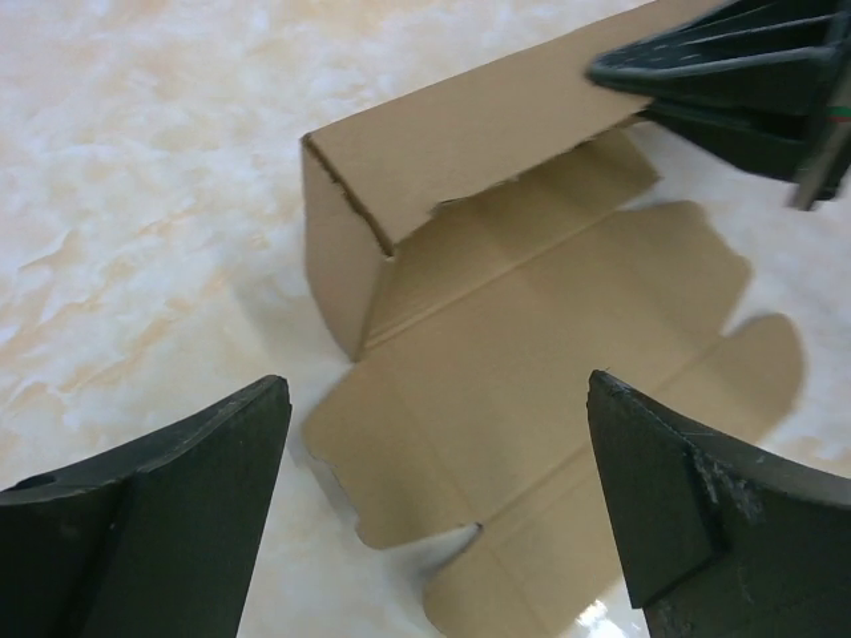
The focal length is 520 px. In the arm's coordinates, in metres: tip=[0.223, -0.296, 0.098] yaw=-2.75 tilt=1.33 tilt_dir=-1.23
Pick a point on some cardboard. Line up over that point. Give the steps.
Cardboard: pixel (483, 275)
Where the gripper would land: (395, 448)
Gap right in the picture ≈ 0.041 m
Gap up in the picture ≈ 0.089 m
Picture right, in the arm's axes = (cos(yaw), sin(yaw)) = (cos(-2.75), sin(-2.75)) = (-0.924, -0.382)
Picture up, in the arm's axes = (-sin(yaw), cos(yaw)) = (0.382, -0.924)
Move = gap right × picture right + gap up × picture up = 0.041 × (-0.924, -0.382) + 0.089 × (0.382, -0.924) = (-0.004, -0.098) m
Target = tip + move = (0.223, -0.296) + (-0.004, -0.098) = (0.219, -0.394) m
Distance to move = √((-0.004)² + (-0.098)²) = 0.098 m
Already lined up (within 0.02 m)? 0.098 ≥ 0.02, so no
